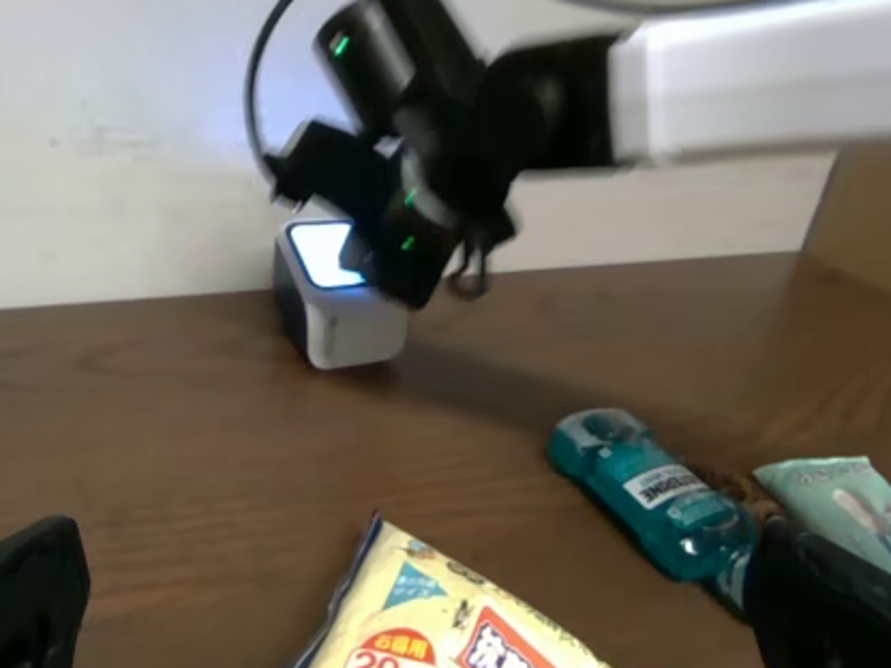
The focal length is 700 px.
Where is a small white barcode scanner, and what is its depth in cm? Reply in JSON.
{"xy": [343, 322], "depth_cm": 55.4}
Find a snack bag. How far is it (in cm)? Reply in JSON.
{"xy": [429, 632], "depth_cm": 29.3}
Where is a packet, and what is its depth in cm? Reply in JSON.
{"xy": [832, 491], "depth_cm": 46.0}
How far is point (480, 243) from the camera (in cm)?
37.9
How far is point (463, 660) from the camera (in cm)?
28.7
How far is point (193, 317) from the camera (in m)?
0.619
